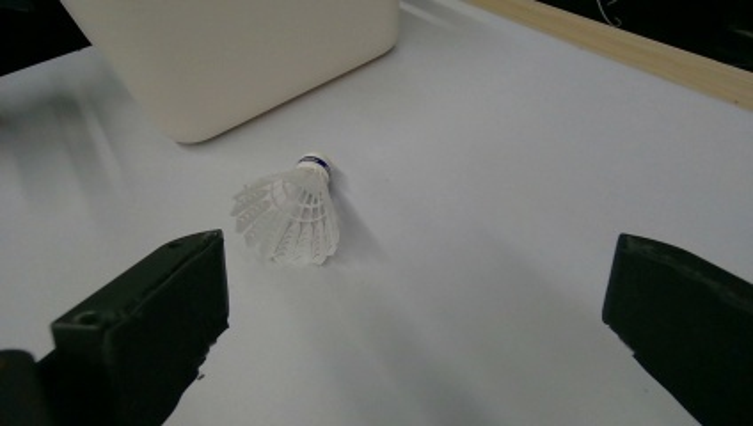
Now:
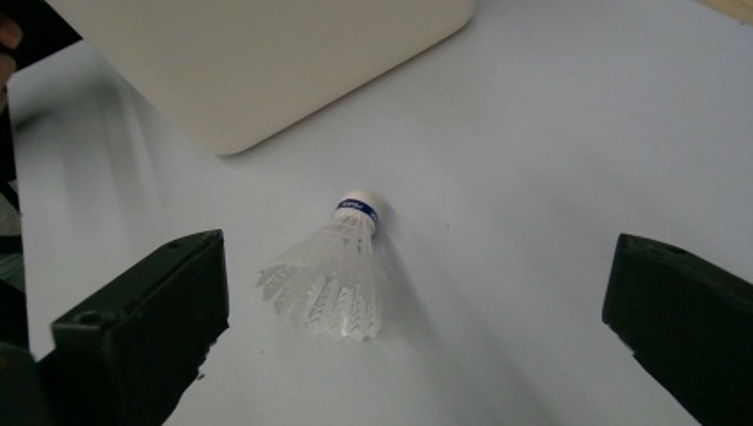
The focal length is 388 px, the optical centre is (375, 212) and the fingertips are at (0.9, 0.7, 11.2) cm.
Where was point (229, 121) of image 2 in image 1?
[199, 107]
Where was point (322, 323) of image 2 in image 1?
[286, 257]
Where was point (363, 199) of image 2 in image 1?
[318, 156]
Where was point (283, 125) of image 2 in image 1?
[245, 117]
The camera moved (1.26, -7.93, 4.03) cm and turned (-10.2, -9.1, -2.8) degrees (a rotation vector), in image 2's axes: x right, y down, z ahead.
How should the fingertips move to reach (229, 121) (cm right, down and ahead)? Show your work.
Match in image 1: (199, 107)
Lens distortion: small
Without the rotation = (199, 107) rotated by (10.2, 9.1, 2.8) degrees = (267, 29)
Parallax in y = 29 - 121 = -92 px
Pixels from centre = 29 - 212 = -183 px
Depth = (focal length * move down - pixels from centre * move ahead) / parallax = (388 * (-7.93) - (-183) * 4.03) / (-92) = (-3076.84 - (-737.49)) / (-92) = -2339.35 / (-92) = 25.4 cm
Right of the camera = (x - centre x) * depth / focal length = (229 - 375) * 25.4 / 388 = -9.6 cm
Down from the camera = (y - centre y) * depth / focal length = (121 - 212) * 25.4 / 388 = -6.0 cm
Offset = (right, down, depth) - fingertips = (-9.6, -6.0, 25.4) - (0.9, 0.7, 11.2) = (-10.5, -6.7, 14.2) cm
Between the fingers? no
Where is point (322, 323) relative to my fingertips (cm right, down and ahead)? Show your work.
Match in image 1: (286, 257)
Lens distortion: small
Without the rotation = (286, 257) rotated by (10.2, 9.1, 2.8) degrees = (349, 185)
Parallax in y = 185 - 323 = -138 px
Pixels from centre = 185 - 212 = -27 px
Depth = (focal length * move down - pixels from centre * move ahead) / parallax = (388 * (-7.93) - (-27) * 4.03) / (-138) = (-3076.84 - (-108.81)) / (-138) = -2968.03 / (-138) = 21.5 cm
Right of the camera = (x - centre x) * depth / focal length = (322 - 375) * 21.5 / 388 = -2.9 cm
Down from the camera = (y - centre y) * depth / focal length = (323 - 212) * 21.5 / 388 = 6.2 cm
Offset = (right, down, depth) - fingertips = (-2.9, 6.2, 21.5) - (0.9, 0.7, 11.2) = (-3.8, 5.5, 10.3) cm
Between the fingers? no
